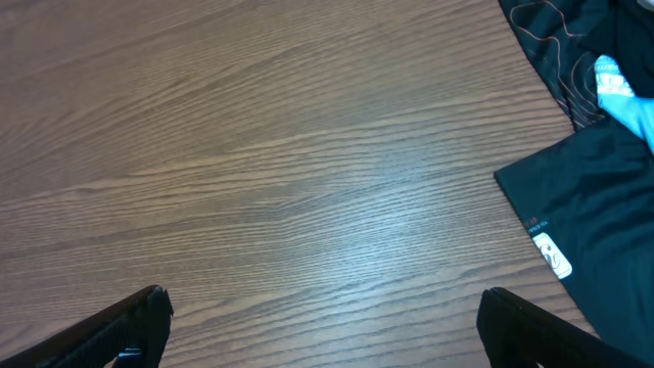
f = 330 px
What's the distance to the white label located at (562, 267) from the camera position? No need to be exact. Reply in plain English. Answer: Somewhere near 27 centimetres.
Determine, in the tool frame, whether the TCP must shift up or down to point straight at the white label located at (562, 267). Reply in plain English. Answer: The gripper should go down.
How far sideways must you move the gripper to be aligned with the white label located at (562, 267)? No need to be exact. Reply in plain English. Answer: That's 19 centimetres to the right.
